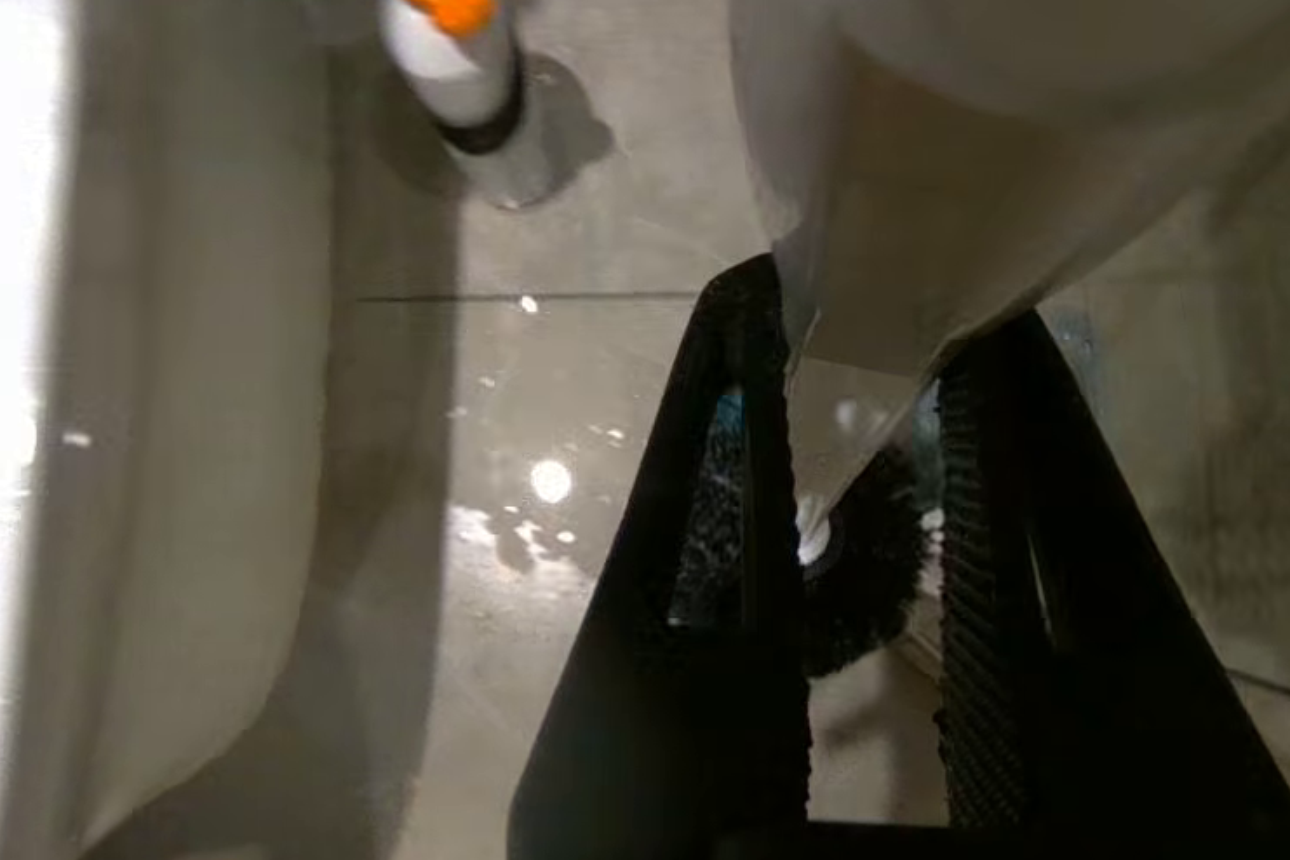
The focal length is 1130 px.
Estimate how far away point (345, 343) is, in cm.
75.9
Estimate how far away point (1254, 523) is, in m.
0.748
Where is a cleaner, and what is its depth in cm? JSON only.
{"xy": [446, 20], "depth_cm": 51.0}
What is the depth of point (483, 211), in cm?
77.0
